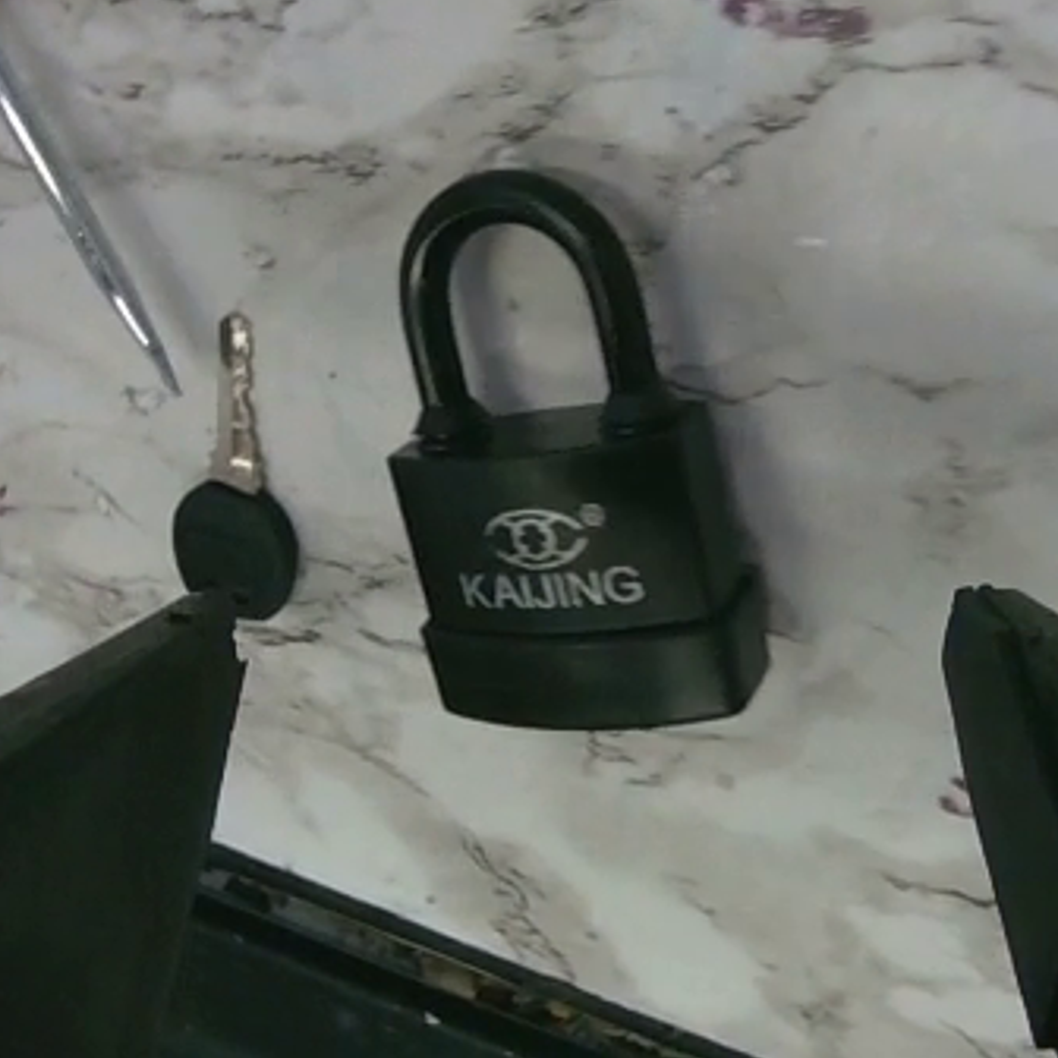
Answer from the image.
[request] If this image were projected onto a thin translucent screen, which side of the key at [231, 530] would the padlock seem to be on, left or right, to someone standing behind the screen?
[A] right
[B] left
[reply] B
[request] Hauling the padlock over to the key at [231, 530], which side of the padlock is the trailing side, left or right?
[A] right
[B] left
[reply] A
